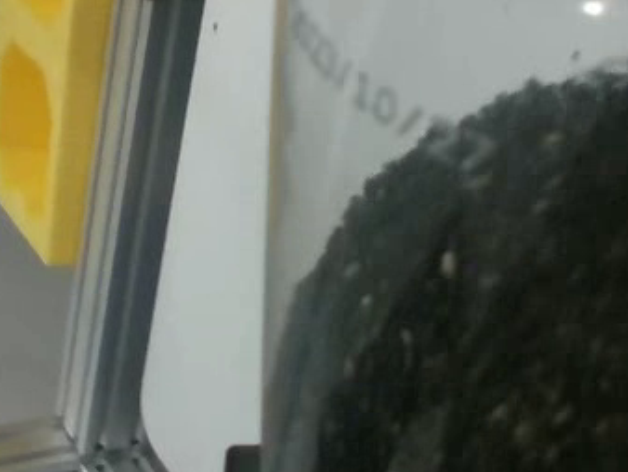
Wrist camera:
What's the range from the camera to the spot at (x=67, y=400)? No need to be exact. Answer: 685 mm
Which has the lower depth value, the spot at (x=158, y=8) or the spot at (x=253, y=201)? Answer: the spot at (x=253, y=201)
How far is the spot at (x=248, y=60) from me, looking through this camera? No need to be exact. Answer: 460 mm
